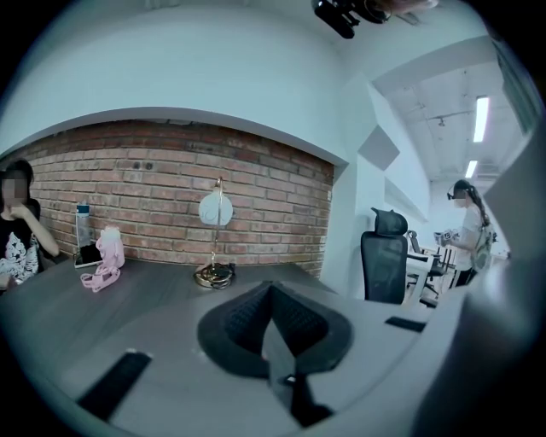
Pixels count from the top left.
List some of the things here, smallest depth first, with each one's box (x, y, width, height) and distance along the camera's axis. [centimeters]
1. white round tag: [199, 188, 34, 37], 43.5 cm
2. gold metal stand: [194, 177, 40, 111], 43.9 cm

